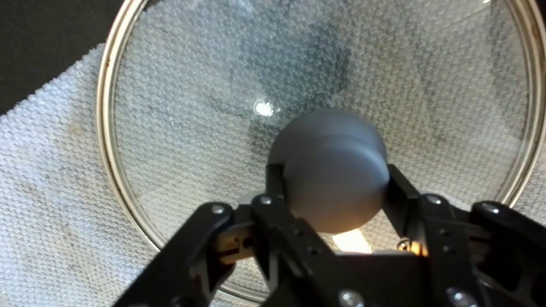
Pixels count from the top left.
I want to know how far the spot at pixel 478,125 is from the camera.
It's 193 millimeters away.
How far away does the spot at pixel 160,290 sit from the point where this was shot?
I'd say 80 millimeters.
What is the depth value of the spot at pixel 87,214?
Approximately 215 millimeters.
